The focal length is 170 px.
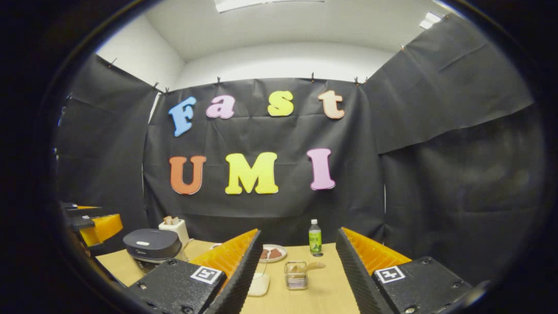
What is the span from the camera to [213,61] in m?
1.90

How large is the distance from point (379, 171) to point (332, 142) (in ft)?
1.39

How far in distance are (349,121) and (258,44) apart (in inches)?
80.40

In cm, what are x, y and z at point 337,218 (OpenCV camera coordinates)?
(38.2, 46.8, 98.4)

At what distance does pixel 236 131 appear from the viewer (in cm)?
119.9

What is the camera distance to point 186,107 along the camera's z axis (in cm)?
126.0

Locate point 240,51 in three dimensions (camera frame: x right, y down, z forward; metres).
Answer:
(-0.618, -1.745, 1.915)

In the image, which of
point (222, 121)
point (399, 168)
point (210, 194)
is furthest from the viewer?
point (222, 121)

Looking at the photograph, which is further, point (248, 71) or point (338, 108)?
point (248, 71)

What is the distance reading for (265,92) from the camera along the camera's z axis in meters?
1.32

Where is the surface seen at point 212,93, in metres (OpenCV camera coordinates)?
(-0.618, -0.655, 1.312)

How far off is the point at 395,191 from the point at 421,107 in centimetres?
64.2

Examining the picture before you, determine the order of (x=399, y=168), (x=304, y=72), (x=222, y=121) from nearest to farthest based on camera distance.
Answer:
(x=399, y=168)
(x=222, y=121)
(x=304, y=72)

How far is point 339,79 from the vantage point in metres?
1.35

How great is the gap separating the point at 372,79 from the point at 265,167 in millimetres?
1229

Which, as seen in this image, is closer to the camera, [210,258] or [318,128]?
[210,258]

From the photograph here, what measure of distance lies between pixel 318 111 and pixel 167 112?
135.6 centimetres

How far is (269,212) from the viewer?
1026 mm

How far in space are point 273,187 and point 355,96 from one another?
1.09m

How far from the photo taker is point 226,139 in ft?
3.88

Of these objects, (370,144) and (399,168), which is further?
(370,144)

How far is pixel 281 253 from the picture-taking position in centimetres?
70.9

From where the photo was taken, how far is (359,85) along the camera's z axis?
1290 millimetres
